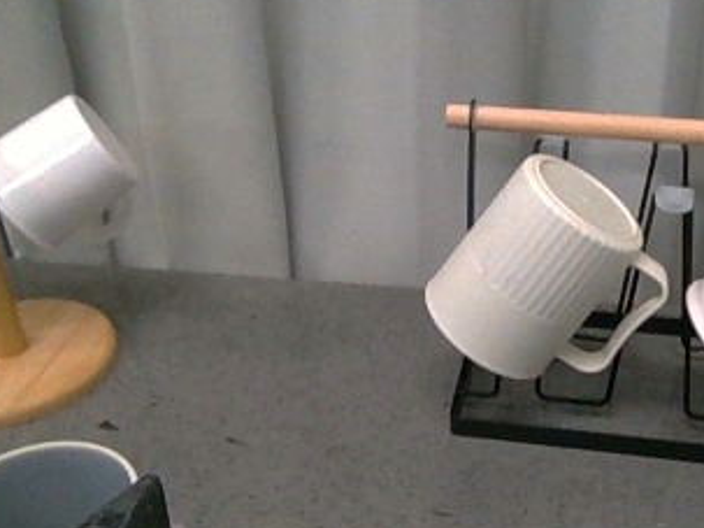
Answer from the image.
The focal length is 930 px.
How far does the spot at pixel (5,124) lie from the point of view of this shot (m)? That's 0.676 metres.
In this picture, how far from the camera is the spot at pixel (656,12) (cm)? Estimated at 55.8 centimetres.
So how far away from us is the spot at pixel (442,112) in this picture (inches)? Roughly 24.1 inches from the viewpoint.
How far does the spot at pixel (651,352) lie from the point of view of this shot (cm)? The depth is 59.5 centimetres.
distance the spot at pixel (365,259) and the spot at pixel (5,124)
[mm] Approximately 268 millimetres.
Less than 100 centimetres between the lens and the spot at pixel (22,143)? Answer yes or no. yes
